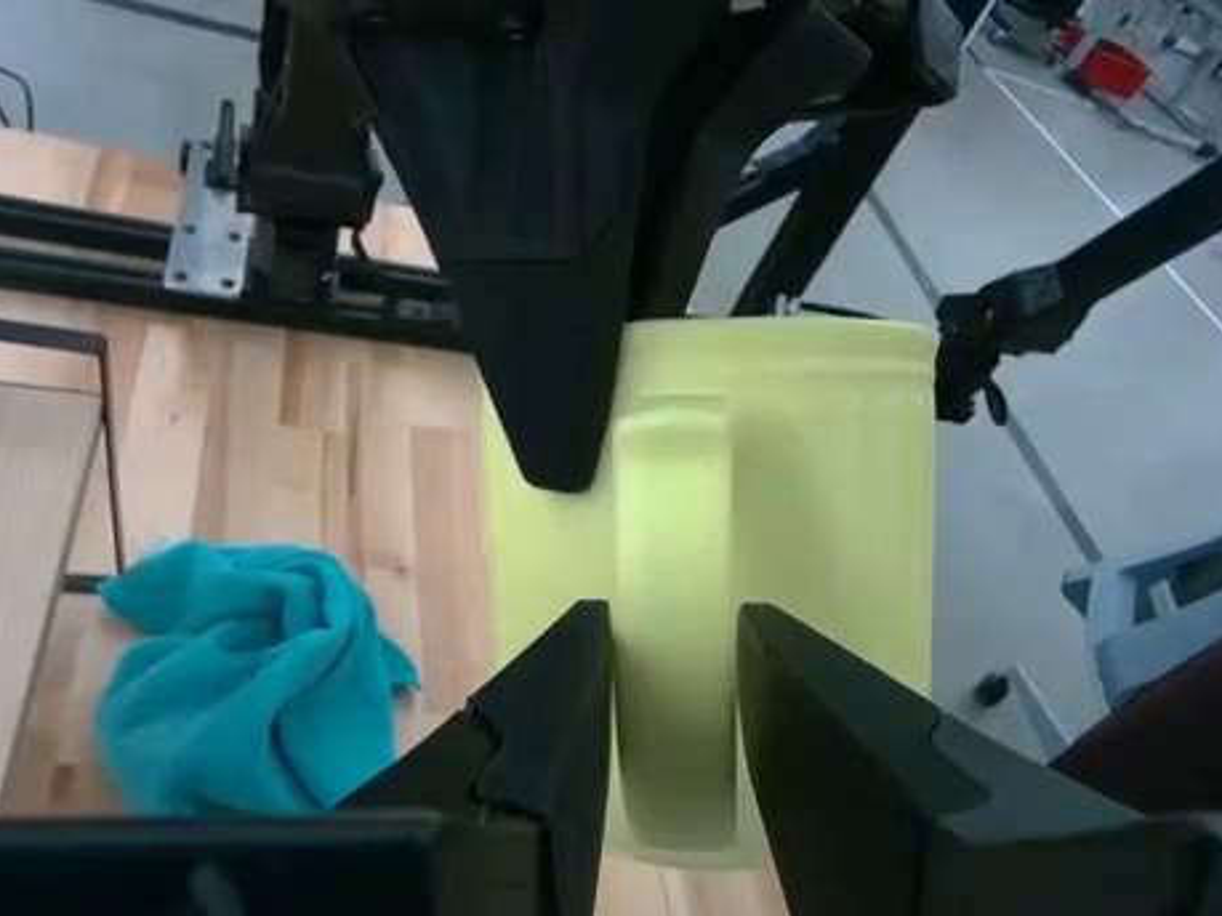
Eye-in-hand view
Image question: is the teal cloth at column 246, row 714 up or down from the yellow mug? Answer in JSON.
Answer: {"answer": "down"}
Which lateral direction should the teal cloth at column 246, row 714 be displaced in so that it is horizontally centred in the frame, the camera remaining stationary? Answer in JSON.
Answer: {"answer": "right"}
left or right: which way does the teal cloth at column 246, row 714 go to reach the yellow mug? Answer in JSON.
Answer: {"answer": "right"}
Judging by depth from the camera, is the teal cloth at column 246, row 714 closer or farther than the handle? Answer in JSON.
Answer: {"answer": "farther"}
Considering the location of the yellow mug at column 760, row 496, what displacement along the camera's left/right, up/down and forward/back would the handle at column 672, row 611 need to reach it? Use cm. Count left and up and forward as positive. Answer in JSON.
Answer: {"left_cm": -1.5, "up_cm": 1.3, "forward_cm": 2.6}
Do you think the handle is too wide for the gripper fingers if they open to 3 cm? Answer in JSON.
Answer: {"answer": false}
